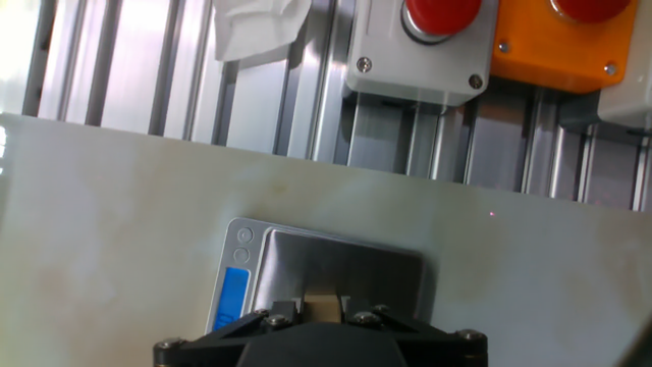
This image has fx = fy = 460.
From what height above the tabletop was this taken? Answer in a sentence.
The camera is at 0.294 m.

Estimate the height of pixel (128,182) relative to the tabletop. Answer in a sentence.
Its height is 0.000 m.

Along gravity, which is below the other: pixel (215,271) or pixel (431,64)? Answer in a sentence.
Pixel (215,271) is lower.

